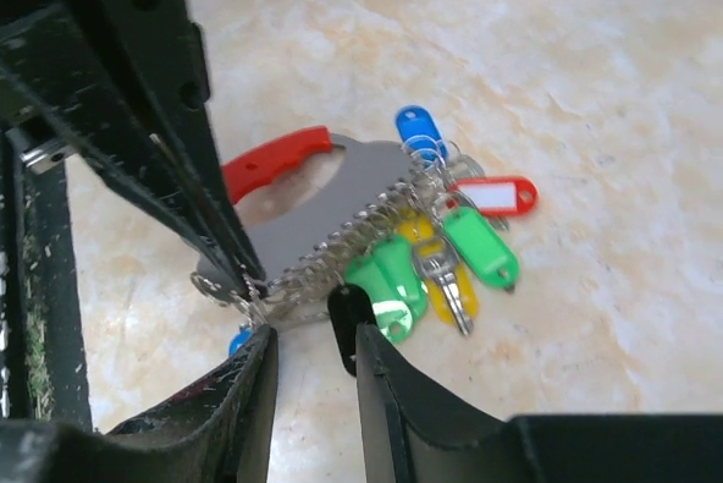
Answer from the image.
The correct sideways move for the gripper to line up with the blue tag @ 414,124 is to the right.
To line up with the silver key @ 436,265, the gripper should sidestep right.
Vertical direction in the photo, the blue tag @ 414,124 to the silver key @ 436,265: down.
